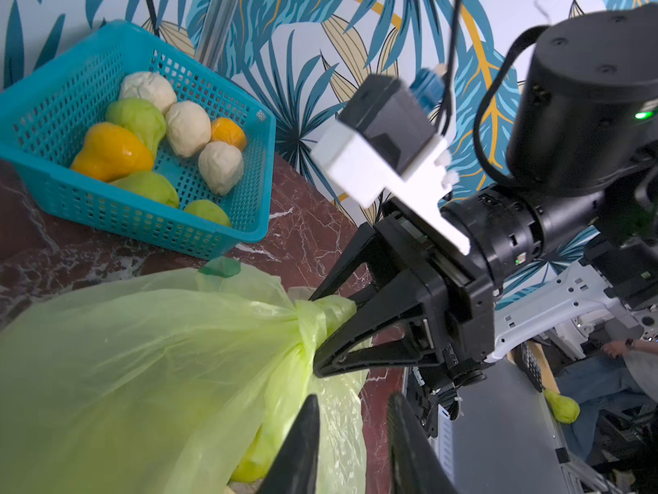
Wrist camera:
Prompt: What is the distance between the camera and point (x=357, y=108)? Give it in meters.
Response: From where the picture was taken, point (x=357, y=108) is about 0.114 m away.

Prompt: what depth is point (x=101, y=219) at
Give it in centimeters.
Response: The camera sees point (x=101, y=219) at a depth of 34.8 cm.

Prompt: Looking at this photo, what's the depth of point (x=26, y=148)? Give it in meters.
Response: Point (x=26, y=148) appears at a camera distance of 0.312 m.

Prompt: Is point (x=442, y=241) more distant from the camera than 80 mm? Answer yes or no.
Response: yes

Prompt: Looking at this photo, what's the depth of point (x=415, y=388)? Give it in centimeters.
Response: From the viewpoint of this photo, point (x=415, y=388) is 50.4 cm away.

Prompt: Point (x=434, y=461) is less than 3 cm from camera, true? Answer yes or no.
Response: no

